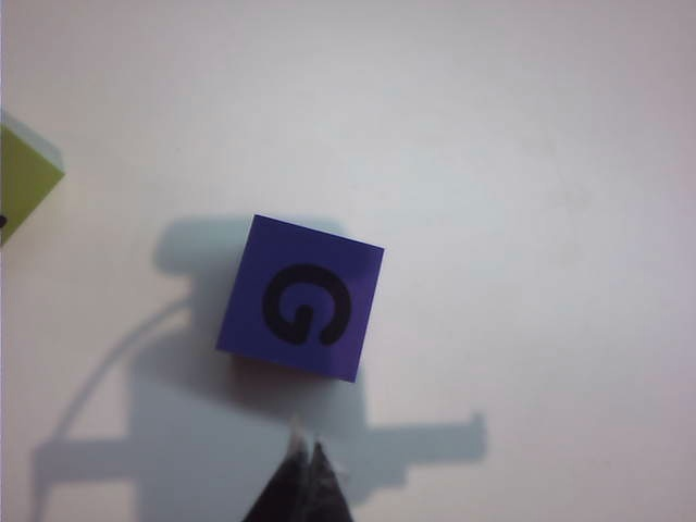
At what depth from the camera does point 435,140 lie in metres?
0.25

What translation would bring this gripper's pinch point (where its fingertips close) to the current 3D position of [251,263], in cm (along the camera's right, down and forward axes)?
(-2.8, -3.6, 8.3)

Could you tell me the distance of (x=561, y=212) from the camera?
10.06 inches

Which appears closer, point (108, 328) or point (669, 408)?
point (108, 328)

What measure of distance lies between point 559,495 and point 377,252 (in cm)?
14.6

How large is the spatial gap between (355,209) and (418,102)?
6.7 centimetres

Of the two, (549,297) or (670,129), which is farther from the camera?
(670,129)

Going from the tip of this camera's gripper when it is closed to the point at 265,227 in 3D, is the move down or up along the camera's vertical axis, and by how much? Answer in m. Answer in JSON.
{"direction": "up", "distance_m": 0.049}

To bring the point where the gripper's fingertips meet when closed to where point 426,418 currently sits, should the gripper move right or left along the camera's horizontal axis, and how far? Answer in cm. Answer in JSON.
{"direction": "right", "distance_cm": 4.2}

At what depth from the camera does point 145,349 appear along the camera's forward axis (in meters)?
0.21

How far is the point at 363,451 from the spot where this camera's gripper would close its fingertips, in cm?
13.4

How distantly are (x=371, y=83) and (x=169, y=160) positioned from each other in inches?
4.23

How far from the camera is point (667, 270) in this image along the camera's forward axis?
258 mm

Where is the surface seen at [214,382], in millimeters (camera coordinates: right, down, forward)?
(-61, 54, 216)

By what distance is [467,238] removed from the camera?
24.6 cm

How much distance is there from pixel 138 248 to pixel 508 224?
17.7 cm

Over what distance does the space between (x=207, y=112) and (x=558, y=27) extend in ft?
0.65

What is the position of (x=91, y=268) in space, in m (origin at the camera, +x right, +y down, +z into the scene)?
(-0.115, 0.004, 0.218)

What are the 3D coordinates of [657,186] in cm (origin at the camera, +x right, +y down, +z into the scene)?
(16.2, -3.9, 26.6)

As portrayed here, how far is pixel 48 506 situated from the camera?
0.20m

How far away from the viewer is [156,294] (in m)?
0.22

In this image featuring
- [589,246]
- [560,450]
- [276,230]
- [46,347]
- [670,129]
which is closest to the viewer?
[276,230]

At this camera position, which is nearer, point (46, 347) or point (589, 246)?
point (46, 347)

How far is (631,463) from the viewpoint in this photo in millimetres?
236

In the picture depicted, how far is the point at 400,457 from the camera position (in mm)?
222

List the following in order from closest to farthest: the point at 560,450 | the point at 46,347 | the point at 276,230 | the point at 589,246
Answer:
the point at 276,230 < the point at 46,347 < the point at 560,450 < the point at 589,246
